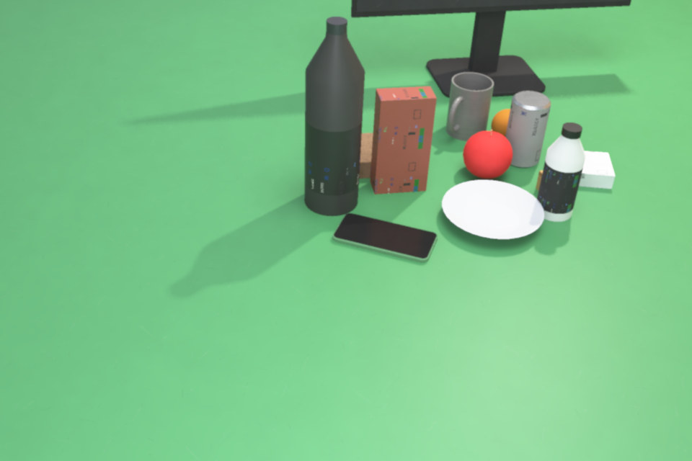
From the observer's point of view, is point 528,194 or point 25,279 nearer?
point 25,279

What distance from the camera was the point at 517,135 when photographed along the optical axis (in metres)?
1.428

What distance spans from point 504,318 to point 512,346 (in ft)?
0.180

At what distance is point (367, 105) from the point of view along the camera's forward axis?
1629 millimetres

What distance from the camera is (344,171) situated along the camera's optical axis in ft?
4.204

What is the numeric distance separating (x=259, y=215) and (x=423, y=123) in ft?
0.981

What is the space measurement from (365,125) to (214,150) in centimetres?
29.2

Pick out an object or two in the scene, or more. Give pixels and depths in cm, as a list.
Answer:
- phone [386, 238]: 127.2 cm
- bottle [562, 174]: 128.5 cm

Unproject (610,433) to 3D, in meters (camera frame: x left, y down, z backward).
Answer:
(-0.317, 0.243, -0.993)

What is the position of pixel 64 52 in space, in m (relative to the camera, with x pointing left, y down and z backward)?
(0.601, -0.381, -1.770)

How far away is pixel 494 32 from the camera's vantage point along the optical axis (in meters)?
1.691

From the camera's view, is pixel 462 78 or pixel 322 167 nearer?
pixel 322 167

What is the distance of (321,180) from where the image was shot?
4.229 ft

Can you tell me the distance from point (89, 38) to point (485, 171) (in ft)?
3.173

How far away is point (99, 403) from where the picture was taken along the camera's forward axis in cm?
100.0

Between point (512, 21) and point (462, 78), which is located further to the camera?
point (512, 21)

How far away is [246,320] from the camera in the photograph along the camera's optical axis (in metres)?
1.126

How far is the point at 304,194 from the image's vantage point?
1.349 m
